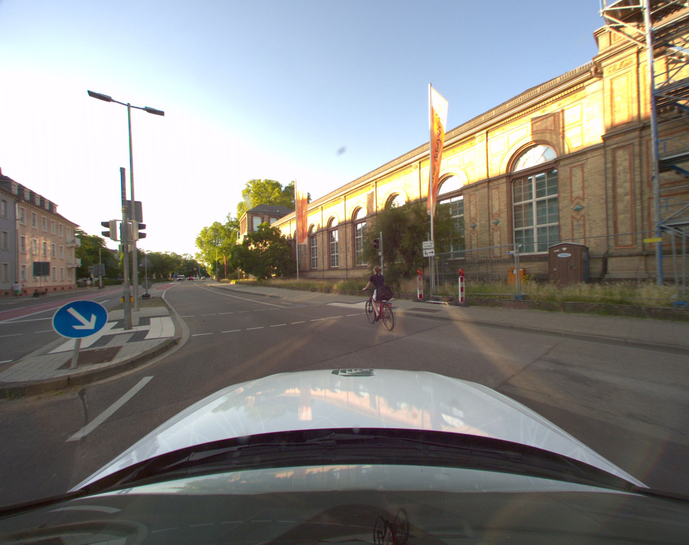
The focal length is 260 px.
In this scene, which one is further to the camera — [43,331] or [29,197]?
[29,197]

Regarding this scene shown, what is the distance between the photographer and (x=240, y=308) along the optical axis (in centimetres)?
1193

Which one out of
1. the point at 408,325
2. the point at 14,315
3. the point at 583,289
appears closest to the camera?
the point at 408,325

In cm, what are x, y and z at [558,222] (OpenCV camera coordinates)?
(1032, -237, 1275)

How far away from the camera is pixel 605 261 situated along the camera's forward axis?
10.9 m

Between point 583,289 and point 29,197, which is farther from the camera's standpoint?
point 29,197

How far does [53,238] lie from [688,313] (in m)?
61.0

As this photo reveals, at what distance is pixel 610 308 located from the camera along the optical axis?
7.27 metres

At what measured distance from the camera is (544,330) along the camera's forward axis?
6.22 metres

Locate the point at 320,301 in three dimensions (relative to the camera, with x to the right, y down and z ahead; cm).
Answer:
(-166, 172, 1494)

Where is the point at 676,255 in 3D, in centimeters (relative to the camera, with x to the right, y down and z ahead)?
(998, -48, 786)

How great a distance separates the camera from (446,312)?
900 centimetres

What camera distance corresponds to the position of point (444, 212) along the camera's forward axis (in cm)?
1325

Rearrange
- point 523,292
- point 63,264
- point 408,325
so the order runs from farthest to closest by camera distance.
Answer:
point 63,264 > point 523,292 > point 408,325

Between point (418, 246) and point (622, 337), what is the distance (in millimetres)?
9125

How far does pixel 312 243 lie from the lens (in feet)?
113

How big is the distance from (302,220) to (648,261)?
2173 cm

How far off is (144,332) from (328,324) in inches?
198

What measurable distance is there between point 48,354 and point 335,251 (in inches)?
1259

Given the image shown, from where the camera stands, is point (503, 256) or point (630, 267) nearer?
point (630, 267)

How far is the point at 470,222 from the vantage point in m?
16.1

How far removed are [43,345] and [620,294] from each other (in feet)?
52.9

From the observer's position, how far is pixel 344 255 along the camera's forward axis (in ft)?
90.1
